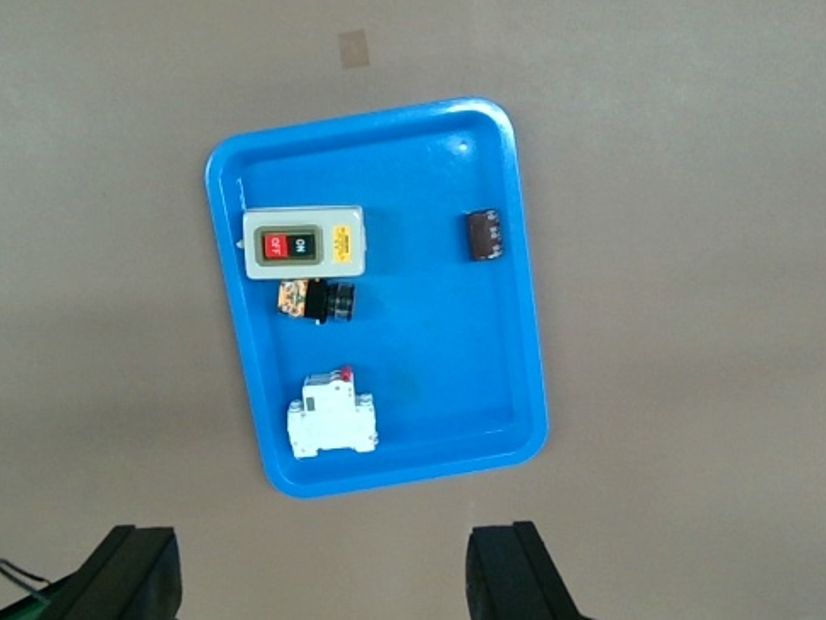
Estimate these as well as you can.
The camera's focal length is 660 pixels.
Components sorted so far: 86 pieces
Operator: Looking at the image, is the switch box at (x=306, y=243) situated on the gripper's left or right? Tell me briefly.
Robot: My answer: left.
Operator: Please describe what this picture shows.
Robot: A blue tray on a plain brownish-grey surface holds several electrical components, including a grey box with OFF and ON buttons, with two black gripper fingers visible at the lower edge.
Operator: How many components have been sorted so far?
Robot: So far, 86 pieces have been sorted.
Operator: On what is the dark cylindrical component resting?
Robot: On the blue tray
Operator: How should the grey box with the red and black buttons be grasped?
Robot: By its sides, avoiding the buttons
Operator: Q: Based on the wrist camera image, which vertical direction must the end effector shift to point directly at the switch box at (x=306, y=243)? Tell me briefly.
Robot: Needs to go up.
